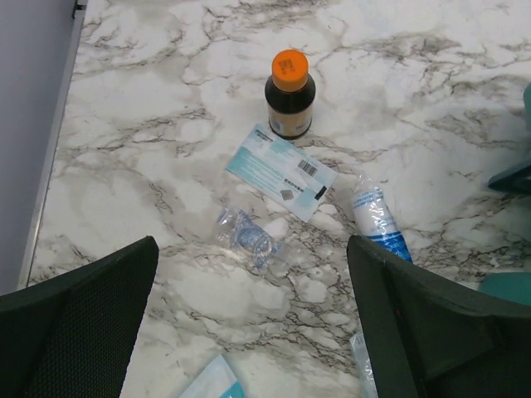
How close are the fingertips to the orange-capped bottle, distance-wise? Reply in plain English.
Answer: Roughly 156 millimetres.
